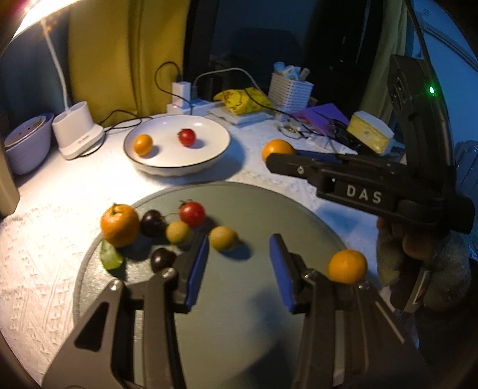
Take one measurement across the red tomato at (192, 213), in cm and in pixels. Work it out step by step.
True size ≈ 2.9 cm
Endpoints: (181, 205), (204, 222)
Apparent size = √((204 - 181)² + (222 - 205)²) = 29 px
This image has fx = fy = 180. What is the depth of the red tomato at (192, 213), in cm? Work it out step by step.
Depth = focal length × true size / apparent size = 180 × 2.9 / 29 = 18.0 cm
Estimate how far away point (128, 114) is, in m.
0.356
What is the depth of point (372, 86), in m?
0.619
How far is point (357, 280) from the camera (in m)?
0.139
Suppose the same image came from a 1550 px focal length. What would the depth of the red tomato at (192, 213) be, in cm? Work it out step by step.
Depth = focal length × true size / apparent size = 1550 × 2.9 / 29 = 155.0 cm
